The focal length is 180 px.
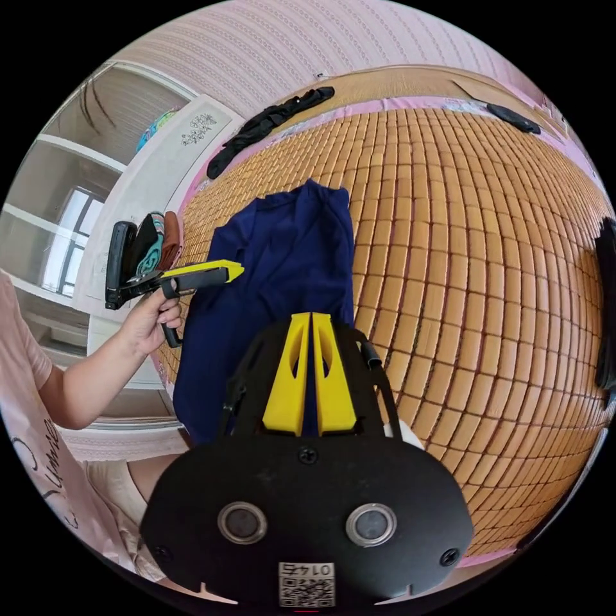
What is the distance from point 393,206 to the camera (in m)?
0.22

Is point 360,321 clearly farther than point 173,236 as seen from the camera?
No

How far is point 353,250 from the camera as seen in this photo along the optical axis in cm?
23.5

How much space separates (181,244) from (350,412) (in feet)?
2.90

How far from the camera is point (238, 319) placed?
334mm

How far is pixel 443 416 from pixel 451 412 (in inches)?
0.40

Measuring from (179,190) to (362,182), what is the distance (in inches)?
56.41

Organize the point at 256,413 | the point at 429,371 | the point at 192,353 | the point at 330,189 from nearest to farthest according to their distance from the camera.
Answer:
the point at 256,413 < the point at 429,371 < the point at 330,189 < the point at 192,353

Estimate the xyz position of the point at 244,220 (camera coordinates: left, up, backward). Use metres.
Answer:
(0.149, 0.228, -0.390)

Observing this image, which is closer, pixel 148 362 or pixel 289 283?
pixel 289 283

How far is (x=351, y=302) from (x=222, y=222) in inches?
19.65

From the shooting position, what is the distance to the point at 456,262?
164 millimetres

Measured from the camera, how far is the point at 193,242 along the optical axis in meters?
0.61

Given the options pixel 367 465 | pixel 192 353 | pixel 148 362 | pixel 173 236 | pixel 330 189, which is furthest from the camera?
pixel 148 362

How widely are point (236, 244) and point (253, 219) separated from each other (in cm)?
7.2

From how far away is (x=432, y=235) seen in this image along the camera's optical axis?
183mm

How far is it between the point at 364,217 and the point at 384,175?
0.10 m

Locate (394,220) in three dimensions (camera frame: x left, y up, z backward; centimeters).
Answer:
(-12.3, 13.1, -21.5)

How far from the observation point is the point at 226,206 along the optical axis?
51.5 cm

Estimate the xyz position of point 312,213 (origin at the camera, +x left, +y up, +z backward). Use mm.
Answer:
(-12, 175, -285)

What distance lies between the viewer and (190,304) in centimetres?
44.0

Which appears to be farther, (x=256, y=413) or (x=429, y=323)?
(x=429, y=323)

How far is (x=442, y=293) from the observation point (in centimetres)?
17.0
